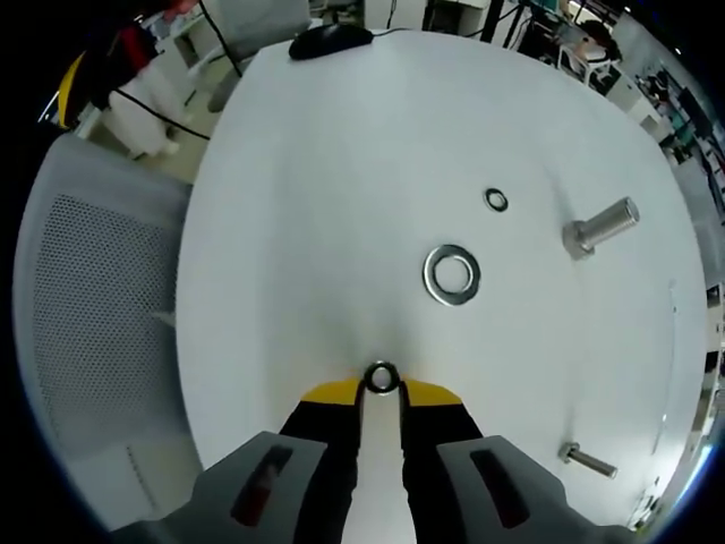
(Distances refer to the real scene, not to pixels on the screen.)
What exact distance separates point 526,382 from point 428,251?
10.5 centimetres

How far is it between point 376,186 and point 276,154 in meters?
0.081

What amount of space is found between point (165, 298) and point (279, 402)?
119 mm

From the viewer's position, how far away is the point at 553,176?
0.495 feet

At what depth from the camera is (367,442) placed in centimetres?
11.2

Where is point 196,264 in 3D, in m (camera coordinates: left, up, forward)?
(0.121, 0.009, 0.135)

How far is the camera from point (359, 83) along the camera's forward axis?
0.566 feet

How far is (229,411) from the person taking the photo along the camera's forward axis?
114mm

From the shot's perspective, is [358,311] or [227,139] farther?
[227,139]

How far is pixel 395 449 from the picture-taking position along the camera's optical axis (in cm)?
11.1

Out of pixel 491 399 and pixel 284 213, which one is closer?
pixel 491 399

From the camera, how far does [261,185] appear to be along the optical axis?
0.482 feet

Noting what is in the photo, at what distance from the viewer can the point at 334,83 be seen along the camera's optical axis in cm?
17.3

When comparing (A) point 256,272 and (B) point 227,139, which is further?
(B) point 227,139

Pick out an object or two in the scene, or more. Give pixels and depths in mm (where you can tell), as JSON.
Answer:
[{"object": "small washer", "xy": [382, 377], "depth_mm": 120}, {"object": "white table", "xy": [341, 147], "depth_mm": 153}, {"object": "small upright bolt", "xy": [587, 459]}]

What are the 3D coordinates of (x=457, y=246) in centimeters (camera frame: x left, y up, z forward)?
(-5.1, 1.8, 13.5)

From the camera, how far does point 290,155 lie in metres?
0.152

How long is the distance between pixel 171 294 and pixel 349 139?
175mm
